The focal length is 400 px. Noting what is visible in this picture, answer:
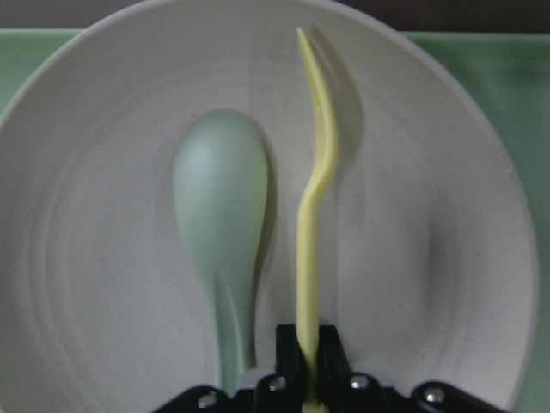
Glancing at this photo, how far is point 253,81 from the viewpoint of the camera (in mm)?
148

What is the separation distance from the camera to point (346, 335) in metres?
0.155

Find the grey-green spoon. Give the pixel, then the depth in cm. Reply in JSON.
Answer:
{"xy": [222, 198], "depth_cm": 14.2}

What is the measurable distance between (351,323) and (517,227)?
67 mm

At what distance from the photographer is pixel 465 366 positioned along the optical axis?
0.457 ft

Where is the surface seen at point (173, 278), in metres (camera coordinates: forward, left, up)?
(0.161, 0.042, -0.028)

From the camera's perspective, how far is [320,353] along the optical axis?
141 millimetres

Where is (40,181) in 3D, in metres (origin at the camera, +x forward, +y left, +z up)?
(0.150, 0.089, 0.010)

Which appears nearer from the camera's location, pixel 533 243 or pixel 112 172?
pixel 533 243

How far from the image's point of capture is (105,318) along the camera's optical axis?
0.162m

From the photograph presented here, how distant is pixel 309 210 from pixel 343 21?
65 millimetres

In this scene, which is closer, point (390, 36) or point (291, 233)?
point (390, 36)

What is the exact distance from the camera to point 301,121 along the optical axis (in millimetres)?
150

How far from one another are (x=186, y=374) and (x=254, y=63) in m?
0.125

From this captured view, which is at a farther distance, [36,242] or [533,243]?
[36,242]

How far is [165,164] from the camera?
15.7cm

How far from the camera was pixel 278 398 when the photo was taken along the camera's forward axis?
0.351ft

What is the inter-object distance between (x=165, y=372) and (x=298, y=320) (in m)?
0.061
